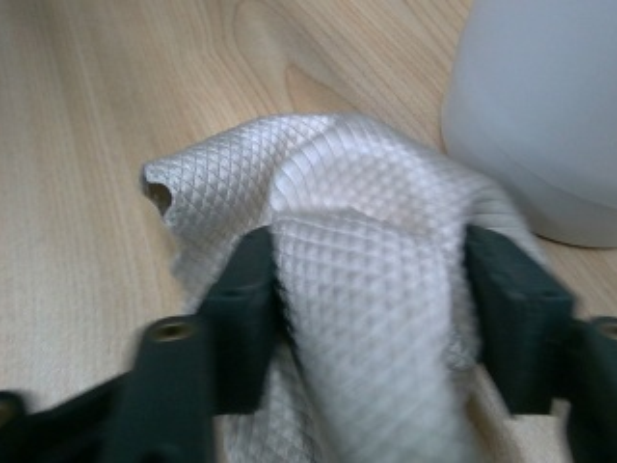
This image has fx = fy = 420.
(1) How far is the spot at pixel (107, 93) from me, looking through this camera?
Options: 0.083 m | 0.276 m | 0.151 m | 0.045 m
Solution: 0.151 m
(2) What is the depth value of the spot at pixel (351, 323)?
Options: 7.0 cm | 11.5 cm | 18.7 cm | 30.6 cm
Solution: 7.0 cm
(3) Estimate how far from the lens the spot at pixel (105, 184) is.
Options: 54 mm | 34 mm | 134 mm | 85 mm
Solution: 134 mm
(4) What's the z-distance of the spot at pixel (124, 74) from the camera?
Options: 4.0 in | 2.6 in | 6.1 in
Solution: 6.1 in
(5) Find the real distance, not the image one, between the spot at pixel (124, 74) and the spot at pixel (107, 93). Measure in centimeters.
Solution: 1.0 cm
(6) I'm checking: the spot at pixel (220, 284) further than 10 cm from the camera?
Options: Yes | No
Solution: No
